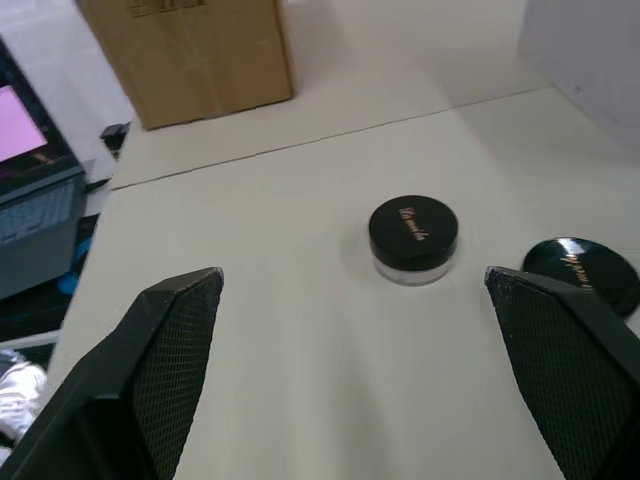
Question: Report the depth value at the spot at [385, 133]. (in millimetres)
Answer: 345 millimetres.

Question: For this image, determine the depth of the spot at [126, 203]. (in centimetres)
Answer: 36.0 centimetres.

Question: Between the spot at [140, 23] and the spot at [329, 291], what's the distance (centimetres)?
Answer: 30.1 centimetres.

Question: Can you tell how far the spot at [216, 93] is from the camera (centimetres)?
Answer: 40.2 centimetres.

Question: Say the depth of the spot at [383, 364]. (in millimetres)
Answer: 204 millimetres.

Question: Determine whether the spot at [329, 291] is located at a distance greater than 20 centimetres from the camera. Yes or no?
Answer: Yes.

